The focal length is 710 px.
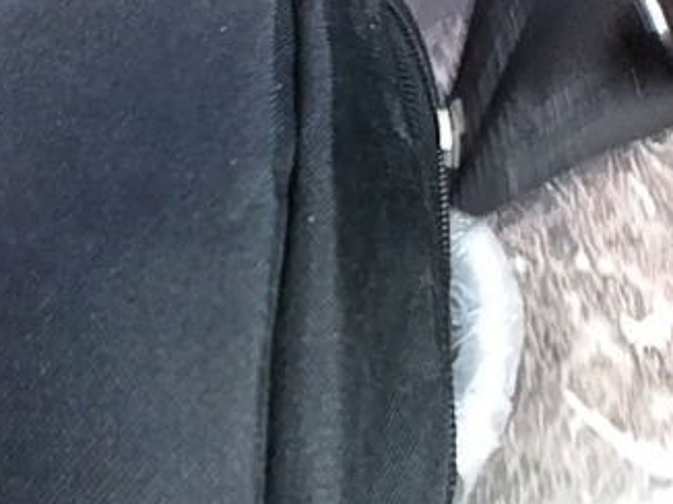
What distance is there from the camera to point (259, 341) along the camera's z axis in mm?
93

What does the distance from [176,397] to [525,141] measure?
8.5cm

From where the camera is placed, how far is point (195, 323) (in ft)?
0.308

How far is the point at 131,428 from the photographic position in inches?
3.46

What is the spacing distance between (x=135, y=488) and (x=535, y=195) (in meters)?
0.105

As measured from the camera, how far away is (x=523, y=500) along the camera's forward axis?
0.574ft

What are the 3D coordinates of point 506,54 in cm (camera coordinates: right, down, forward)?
(3.3, -3.8, 13.2)

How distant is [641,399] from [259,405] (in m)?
0.143

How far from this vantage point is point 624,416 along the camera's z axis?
7.39 inches

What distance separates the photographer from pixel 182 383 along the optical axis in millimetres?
90

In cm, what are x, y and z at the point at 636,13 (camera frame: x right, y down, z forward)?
(5.3, -4.2, 11.2)

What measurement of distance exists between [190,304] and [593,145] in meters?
0.093

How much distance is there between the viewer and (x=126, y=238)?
0.326 ft

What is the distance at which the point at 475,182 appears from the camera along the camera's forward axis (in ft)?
0.472

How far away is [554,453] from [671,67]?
105mm

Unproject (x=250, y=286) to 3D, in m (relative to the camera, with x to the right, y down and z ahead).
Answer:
(-0.012, 0.005, 0.097)

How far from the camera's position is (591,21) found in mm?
114
